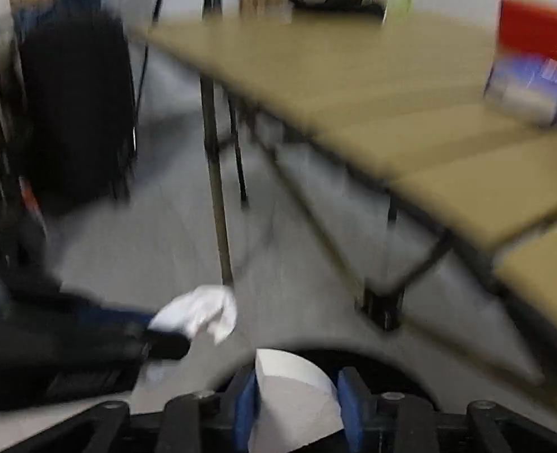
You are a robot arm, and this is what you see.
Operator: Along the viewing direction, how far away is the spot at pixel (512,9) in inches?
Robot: 15.3 inches
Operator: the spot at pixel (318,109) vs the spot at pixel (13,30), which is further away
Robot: The spot at pixel (13,30)
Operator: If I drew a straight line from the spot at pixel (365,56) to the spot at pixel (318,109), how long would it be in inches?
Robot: 5.9 inches
